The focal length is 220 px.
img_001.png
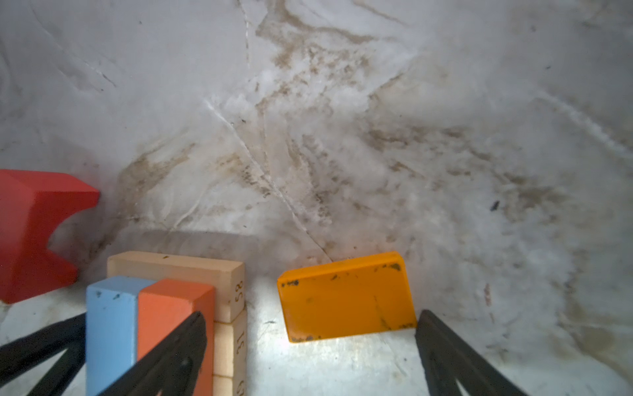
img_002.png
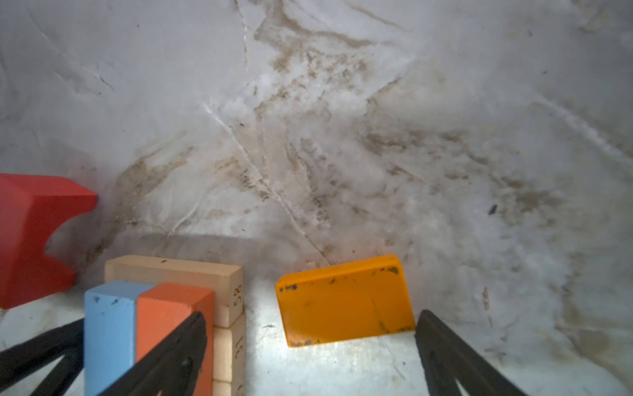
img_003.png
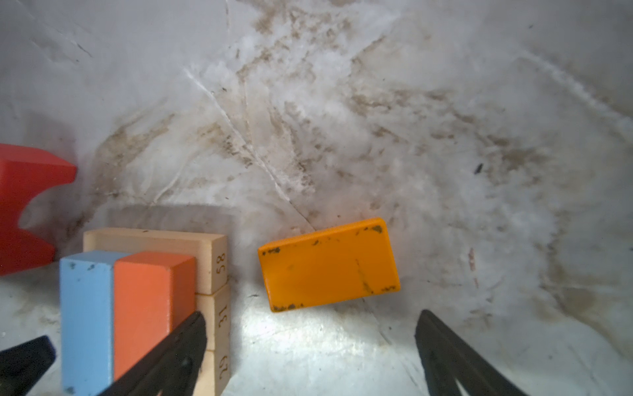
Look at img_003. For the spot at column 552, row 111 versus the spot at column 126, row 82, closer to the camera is the spot at column 552, row 111.
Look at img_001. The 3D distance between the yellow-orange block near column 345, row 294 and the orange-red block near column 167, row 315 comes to 78mm.
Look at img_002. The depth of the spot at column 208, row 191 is 124mm.
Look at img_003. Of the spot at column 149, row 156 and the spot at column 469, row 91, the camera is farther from the spot at column 149, row 156.
